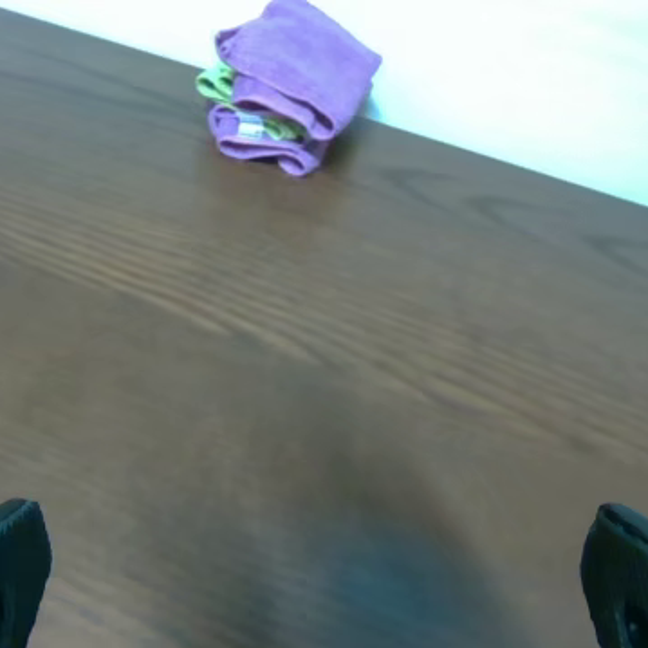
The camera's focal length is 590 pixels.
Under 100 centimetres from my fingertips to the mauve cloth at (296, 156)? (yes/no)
Yes
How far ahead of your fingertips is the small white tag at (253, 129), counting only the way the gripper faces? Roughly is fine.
Roughly 44 centimetres ahead of the tips.
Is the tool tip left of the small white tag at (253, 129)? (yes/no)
No
